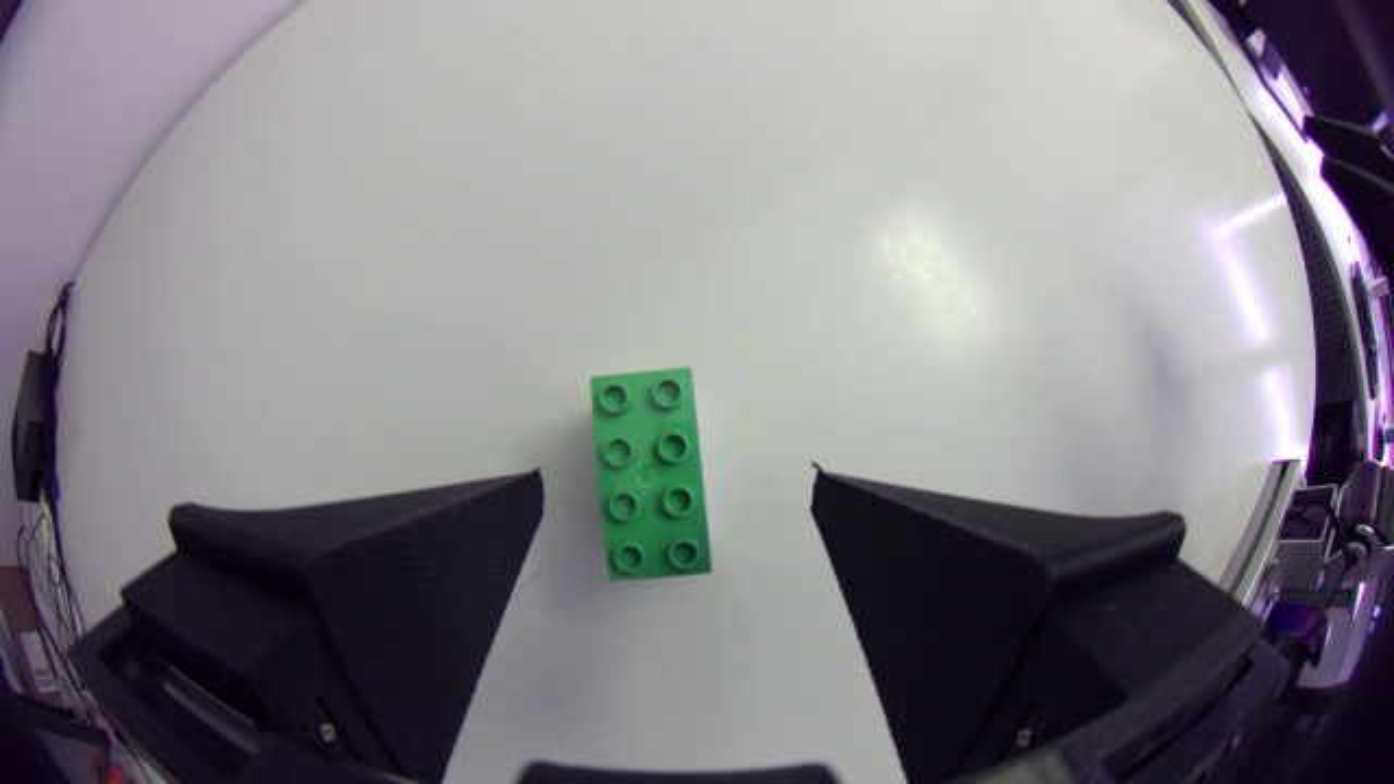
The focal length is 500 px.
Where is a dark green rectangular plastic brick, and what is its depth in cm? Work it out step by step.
Location: (641, 401)
Edges: (639, 372), (658, 576)
Apparent size = √((658 − 639)² + (576 − 372)²) = 205 px
Real size ≈ 6.2 cm
Depth = focal length × real size ÷ apparent size = 500 × 6.2 ÷ 205 = 15.1 cm
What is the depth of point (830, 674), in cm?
17.7
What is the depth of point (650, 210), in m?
0.219
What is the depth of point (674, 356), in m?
0.206
